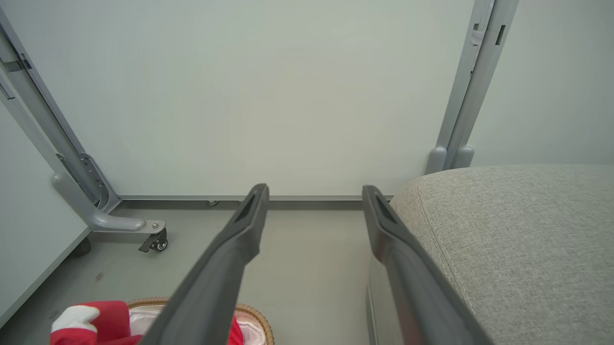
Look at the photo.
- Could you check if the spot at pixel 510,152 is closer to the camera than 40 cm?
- no
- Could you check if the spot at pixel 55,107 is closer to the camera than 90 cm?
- yes
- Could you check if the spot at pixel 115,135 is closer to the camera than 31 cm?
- no
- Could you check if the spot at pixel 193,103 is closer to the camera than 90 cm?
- yes
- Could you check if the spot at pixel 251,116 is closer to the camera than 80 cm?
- yes
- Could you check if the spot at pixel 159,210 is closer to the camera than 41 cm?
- no
